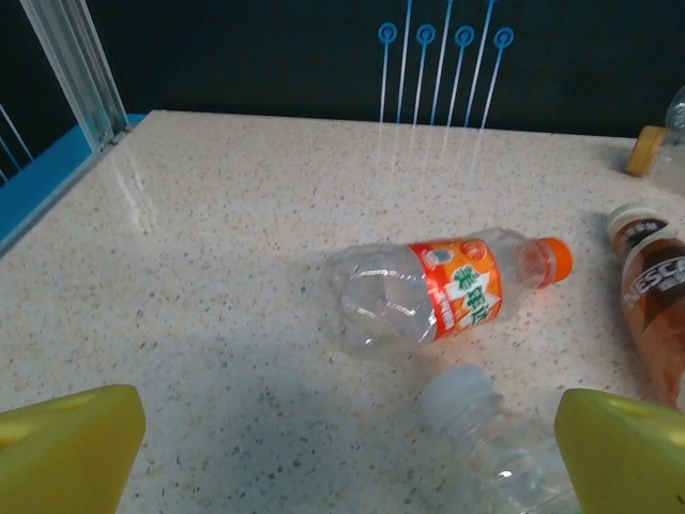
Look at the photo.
1. Sweeping a vertical line from the image's left edge toward its right, would it reach the orange-label bottle at (444, 291) before the brown coffee bottle at (655, 300)?
yes
2. A tray lid slides in from the camera's right side. Which is hidden last: the brown coffee bottle at (655, 300) or the orange-label bottle at (444, 291)?
the orange-label bottle
